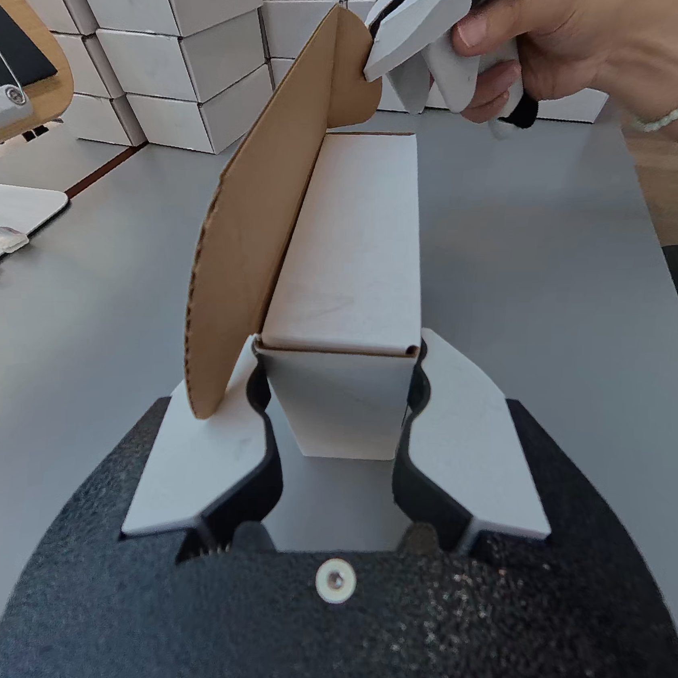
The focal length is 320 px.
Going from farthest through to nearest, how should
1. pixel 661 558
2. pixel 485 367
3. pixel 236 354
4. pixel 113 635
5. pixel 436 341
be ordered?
pixel 485 367 → pixel 661 558 → pixel 436 341 → pixel 236 354 → pixel 113 635

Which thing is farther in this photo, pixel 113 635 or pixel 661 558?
pixel 661 558

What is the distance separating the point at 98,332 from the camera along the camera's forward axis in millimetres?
249

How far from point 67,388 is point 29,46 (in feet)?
0.943

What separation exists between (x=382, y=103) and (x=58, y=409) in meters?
0.521

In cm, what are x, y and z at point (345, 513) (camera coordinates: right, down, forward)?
(0.3, 9.1, 16.4)

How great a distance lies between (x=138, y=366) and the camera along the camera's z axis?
0.228 m

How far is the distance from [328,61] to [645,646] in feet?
0.690

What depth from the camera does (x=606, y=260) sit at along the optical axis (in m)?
0.275

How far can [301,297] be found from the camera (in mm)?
113

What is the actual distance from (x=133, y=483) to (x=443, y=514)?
0.209 ft

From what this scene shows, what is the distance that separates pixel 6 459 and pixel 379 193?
0.258m

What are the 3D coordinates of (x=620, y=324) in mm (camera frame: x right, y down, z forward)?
(201, -9, 233)

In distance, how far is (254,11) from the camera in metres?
0.418

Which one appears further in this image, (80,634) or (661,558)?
(661,558)

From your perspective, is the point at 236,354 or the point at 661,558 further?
the point at 661,558

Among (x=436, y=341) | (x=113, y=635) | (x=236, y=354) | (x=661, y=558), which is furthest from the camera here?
(x=661, y=558)

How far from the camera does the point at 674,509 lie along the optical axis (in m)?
0.158

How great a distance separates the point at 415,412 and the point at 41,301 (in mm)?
324

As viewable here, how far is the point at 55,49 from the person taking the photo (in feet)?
0.974

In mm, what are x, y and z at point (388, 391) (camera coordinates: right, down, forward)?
(18, 20, 119)

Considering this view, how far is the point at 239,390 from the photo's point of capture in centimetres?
9.1

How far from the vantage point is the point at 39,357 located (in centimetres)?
23.6
